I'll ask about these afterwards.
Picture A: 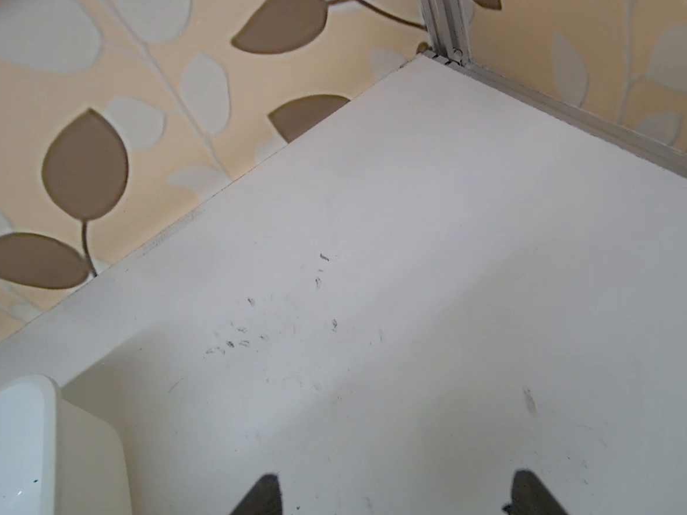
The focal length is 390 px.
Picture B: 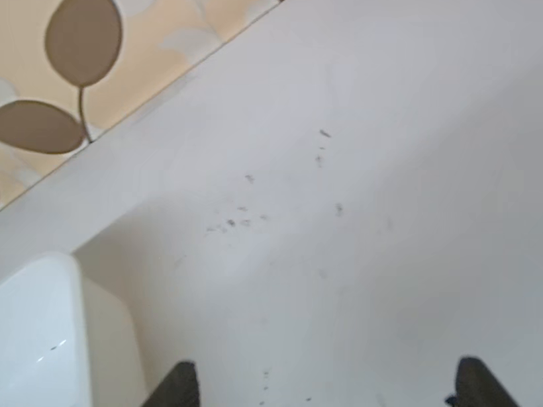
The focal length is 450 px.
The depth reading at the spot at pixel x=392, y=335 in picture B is 26cm.
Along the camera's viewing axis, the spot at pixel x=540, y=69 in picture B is 28cm out.
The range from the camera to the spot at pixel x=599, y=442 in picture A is 17cm.
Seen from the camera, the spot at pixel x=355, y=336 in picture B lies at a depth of 27cm.
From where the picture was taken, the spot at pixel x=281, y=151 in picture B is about 37cm away.
